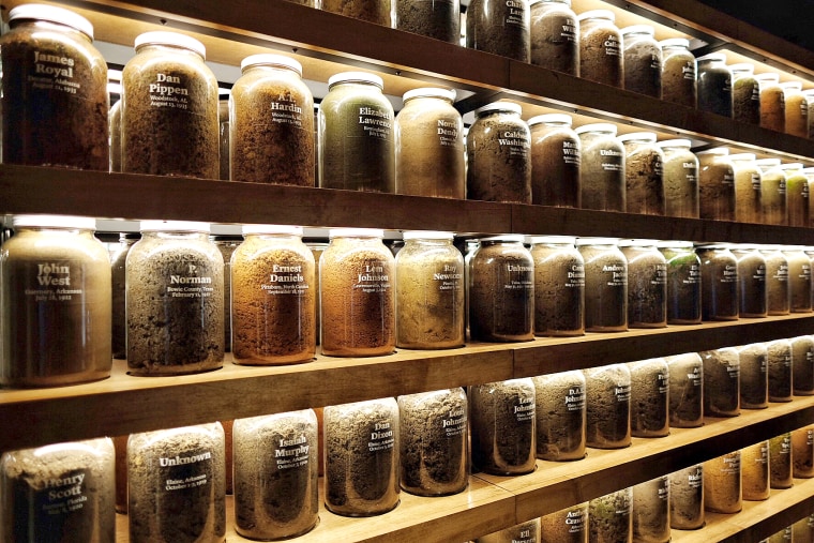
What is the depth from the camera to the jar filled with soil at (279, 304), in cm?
102.8
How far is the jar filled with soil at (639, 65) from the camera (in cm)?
161.5
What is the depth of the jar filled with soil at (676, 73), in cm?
171.7
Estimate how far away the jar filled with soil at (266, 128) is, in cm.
103.0
